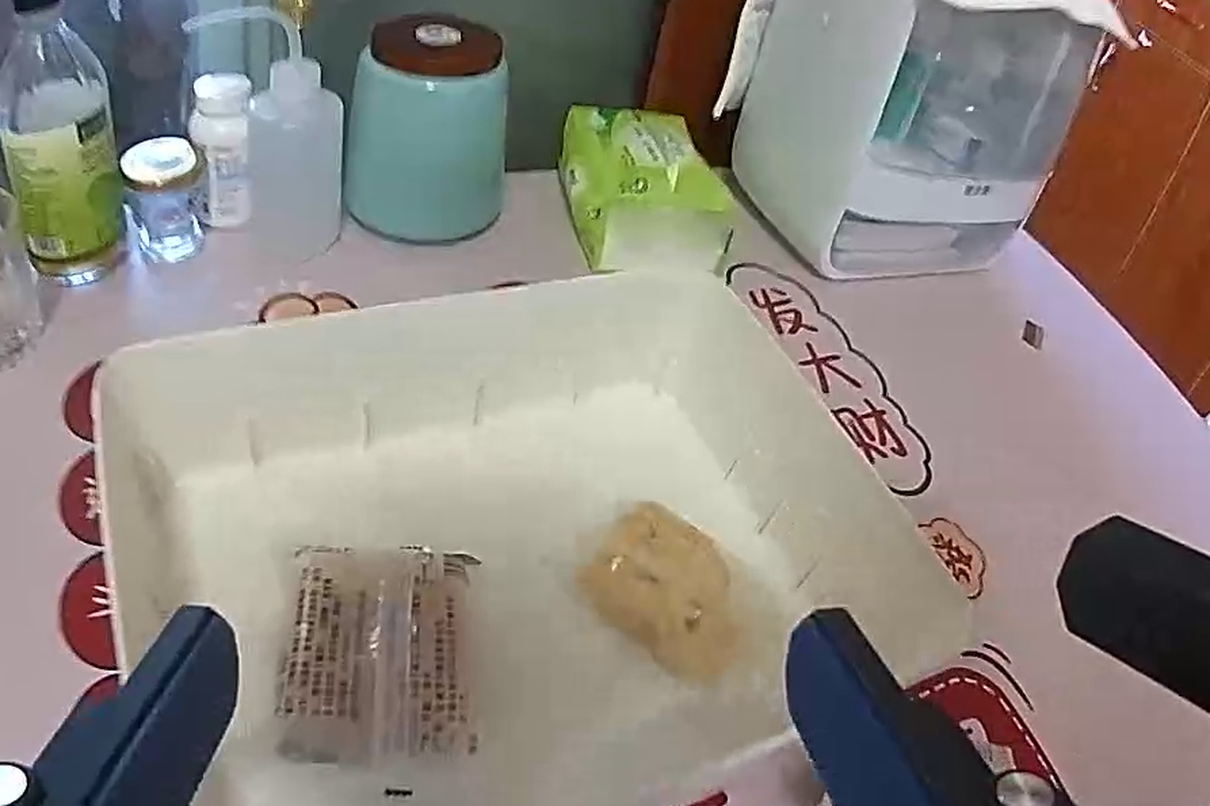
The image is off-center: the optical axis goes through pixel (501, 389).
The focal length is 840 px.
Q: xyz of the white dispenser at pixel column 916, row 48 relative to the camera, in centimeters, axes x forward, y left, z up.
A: 46.5, -27.3, 23.2
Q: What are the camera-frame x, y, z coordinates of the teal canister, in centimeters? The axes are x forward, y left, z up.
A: 49.7, 4.6, 18.2
